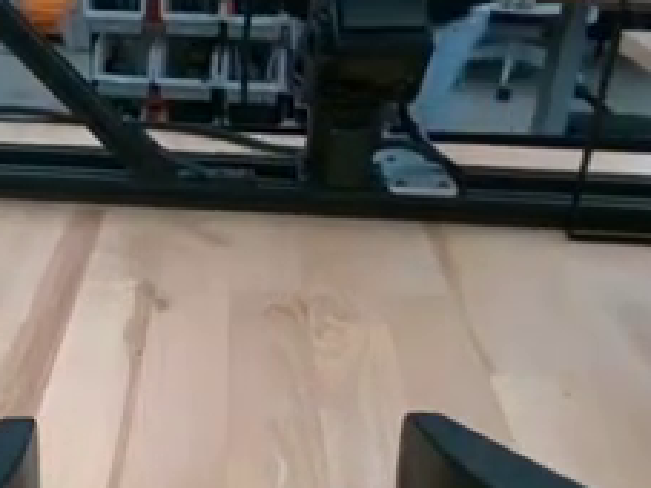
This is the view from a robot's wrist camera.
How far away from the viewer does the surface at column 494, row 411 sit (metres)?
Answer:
0.496 m
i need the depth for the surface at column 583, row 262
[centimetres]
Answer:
68.3 cm
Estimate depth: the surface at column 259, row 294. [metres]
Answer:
0.585 m
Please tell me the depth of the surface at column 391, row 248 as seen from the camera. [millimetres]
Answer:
670 mm
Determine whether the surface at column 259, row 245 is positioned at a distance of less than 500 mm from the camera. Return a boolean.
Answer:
false
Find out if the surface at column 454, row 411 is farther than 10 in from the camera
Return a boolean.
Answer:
true
